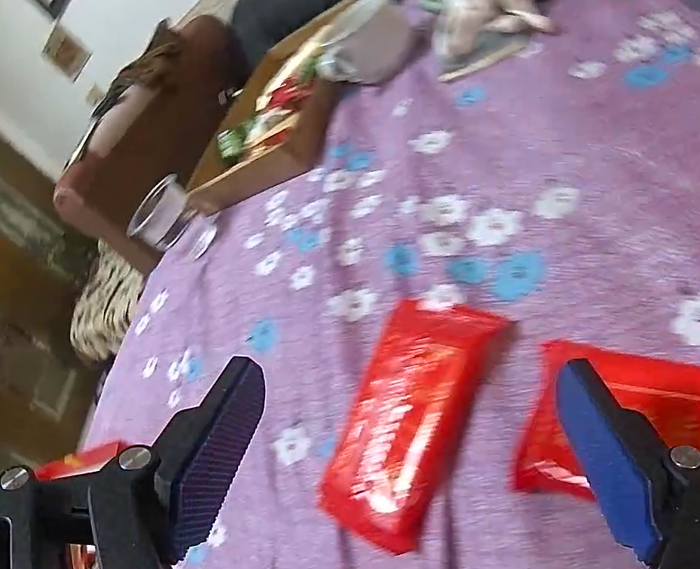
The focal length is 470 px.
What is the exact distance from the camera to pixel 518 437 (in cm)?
16.5

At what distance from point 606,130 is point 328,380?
0.202m

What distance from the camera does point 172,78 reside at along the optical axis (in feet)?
4.589

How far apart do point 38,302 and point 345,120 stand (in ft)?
10.547

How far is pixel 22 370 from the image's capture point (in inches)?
100.10

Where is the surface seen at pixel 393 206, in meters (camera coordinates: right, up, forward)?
(0.027, 0.049, 0.288)

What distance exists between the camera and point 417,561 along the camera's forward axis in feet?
0.536

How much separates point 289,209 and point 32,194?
10.986 feet

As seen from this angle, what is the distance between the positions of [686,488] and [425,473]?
125 millimetres

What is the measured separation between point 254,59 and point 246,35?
0.098 metres

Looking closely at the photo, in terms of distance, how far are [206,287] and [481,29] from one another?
0.328 m

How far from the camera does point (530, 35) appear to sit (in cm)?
29.3

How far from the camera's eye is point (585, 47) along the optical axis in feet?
0.819

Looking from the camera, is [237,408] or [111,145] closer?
[237,408]

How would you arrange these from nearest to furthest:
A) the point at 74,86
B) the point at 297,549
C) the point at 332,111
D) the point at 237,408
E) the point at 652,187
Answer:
the point at 237,408 < the point at 652,187 < the point at 297,549 < the point at 332,111 < the point at 74,86

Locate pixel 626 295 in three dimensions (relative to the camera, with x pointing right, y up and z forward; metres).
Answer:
(0.109, -0.007, 0.162)

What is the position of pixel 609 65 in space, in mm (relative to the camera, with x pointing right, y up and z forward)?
(156, 133, 228)

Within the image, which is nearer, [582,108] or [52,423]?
[582,108]

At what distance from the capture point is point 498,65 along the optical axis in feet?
0.993

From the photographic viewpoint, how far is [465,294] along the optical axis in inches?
8.55

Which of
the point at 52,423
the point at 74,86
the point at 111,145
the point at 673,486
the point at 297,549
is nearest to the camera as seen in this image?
the point at 673,486

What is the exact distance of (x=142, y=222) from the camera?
482mm

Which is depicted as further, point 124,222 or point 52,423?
point 52,423
